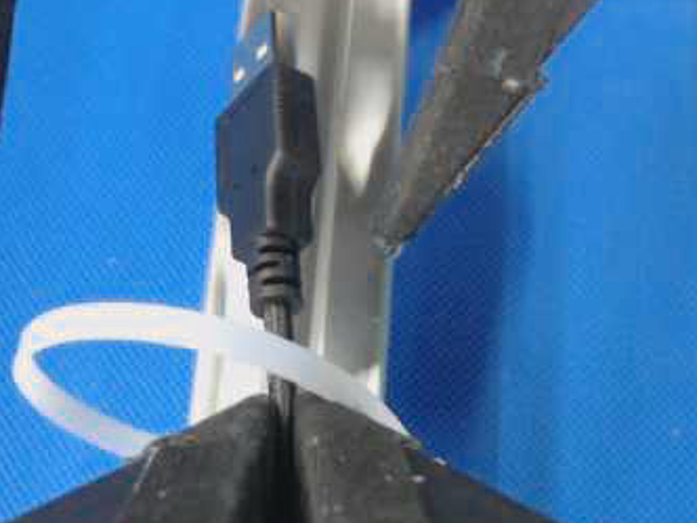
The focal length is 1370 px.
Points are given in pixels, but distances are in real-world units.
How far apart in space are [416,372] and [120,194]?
6.5 cm

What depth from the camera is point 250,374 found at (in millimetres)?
210

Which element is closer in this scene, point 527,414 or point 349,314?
point 349,314

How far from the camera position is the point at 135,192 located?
0.846ft

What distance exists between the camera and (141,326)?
0.163 meters

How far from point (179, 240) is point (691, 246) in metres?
0.096

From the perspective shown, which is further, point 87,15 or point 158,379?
point 87,15

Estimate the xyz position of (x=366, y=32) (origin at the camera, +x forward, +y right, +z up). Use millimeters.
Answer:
(247, 3, 41)

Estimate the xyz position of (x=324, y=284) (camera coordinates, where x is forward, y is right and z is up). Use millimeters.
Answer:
(222, -4, -4)

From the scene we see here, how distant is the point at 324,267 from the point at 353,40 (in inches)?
1.82

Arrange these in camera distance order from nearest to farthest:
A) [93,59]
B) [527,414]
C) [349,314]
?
[349,314] < [527,414] < [93,59]

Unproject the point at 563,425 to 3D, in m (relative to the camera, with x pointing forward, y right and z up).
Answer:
(0.240, 0.038, -0.029)

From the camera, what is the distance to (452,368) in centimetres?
24.4

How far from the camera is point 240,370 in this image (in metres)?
0.210

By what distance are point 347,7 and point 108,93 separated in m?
0.052

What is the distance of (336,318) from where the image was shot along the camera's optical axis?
0.219 meters

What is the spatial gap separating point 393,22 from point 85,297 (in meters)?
0.074

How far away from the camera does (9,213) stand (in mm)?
253

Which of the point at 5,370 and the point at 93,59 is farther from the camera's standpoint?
the point at 93,59

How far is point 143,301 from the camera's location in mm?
246

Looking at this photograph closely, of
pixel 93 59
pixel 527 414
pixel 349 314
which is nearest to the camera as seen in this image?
pixel 349 314

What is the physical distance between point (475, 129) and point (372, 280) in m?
0.090

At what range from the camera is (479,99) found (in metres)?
0.132
